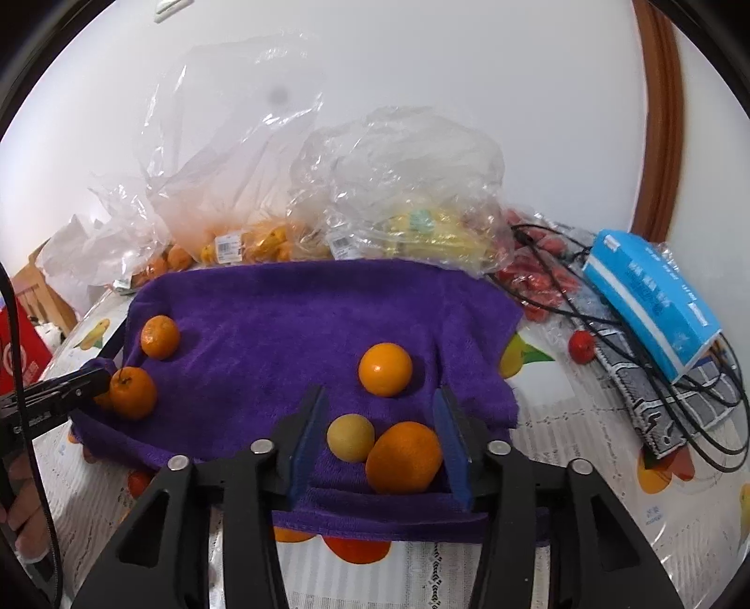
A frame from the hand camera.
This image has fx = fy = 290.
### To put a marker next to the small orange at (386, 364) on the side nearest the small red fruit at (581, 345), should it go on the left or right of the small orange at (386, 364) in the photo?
right

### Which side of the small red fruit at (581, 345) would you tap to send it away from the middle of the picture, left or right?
left

